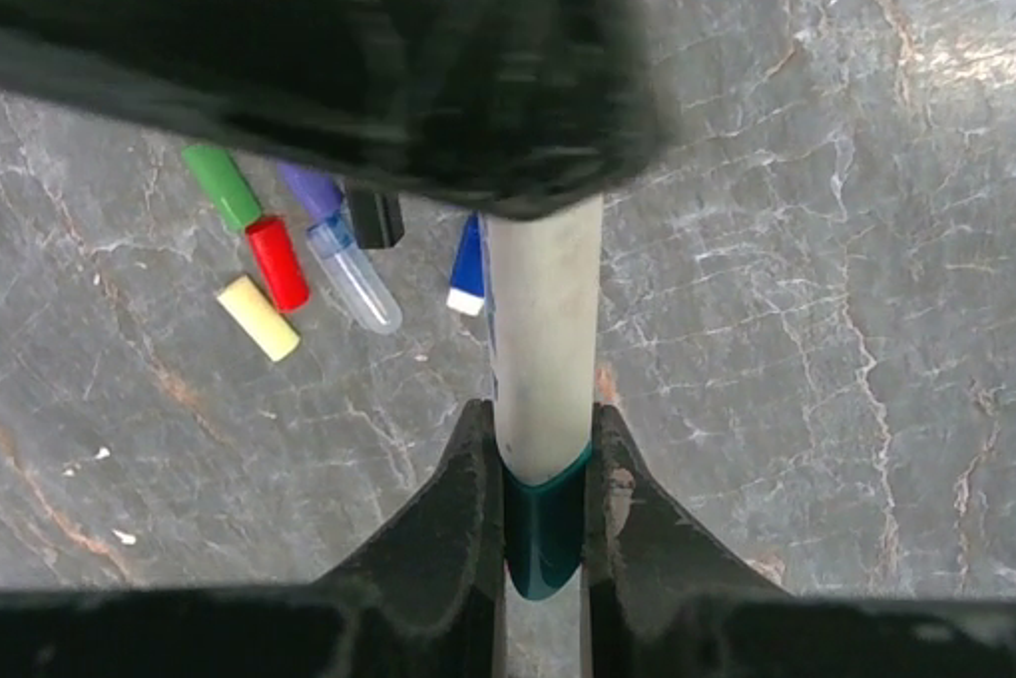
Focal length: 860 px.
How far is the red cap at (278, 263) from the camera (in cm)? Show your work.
Actual size ≈ 3.2 cm
Endpoints: (261, 220), (296, 307)
Apparent size = √((296 − 261)² + (307 − 220)²) = 94 px
Depth = focal length × actual size / apparent size = 860 × 3.2 / 94 = 29.3 cm
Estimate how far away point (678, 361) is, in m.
0.29
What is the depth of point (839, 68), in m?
0.23
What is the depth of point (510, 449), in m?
0.11
